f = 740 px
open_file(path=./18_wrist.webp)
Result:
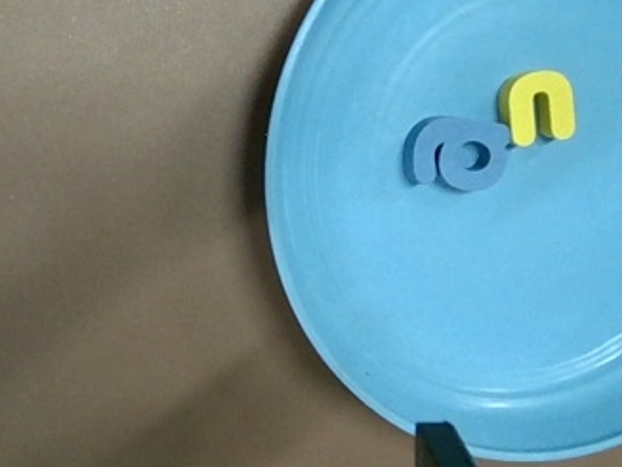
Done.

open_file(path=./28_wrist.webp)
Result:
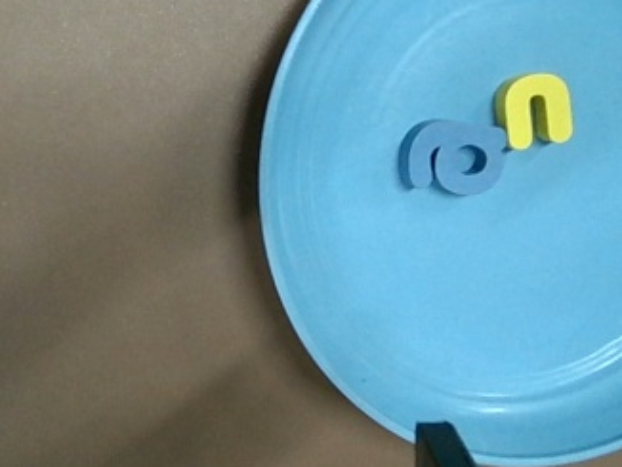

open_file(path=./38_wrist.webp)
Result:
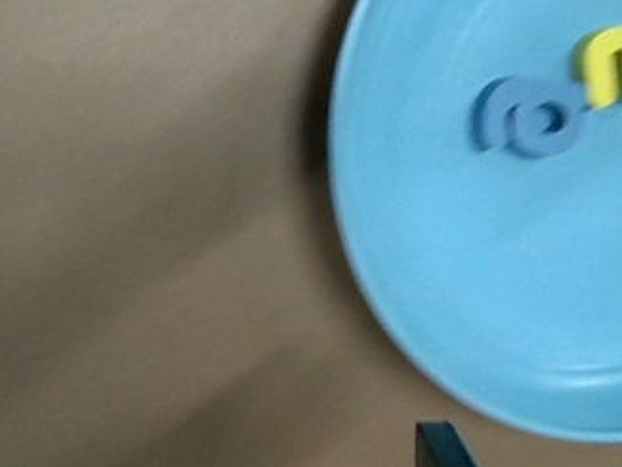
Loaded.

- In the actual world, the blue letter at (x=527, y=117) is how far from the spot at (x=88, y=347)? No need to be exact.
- about 154 millimetres
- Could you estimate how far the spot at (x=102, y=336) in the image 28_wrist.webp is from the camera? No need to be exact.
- about 238 millimetres
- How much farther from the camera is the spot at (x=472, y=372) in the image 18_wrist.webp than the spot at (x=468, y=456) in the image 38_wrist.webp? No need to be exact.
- 128 millimetres
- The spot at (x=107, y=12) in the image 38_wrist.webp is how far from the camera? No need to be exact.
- about 207 millimetres
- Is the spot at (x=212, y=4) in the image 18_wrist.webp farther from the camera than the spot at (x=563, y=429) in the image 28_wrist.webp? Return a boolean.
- false
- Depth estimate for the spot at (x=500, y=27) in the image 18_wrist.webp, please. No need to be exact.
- about 248 millimetres
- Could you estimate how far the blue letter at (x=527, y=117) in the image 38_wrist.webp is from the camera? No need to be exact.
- about 234 millimetres
